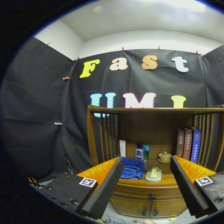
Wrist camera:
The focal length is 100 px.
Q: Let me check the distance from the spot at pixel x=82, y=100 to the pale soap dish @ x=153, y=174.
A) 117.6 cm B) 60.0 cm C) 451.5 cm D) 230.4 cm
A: A
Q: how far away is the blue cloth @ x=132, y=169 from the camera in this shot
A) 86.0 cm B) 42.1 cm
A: B
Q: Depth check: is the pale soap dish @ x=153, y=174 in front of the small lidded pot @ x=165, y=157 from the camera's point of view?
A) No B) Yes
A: B
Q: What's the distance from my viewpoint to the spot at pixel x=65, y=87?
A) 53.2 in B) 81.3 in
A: A
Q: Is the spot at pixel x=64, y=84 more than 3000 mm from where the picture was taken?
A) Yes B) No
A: B
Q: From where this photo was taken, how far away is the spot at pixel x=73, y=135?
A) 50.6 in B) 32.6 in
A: A
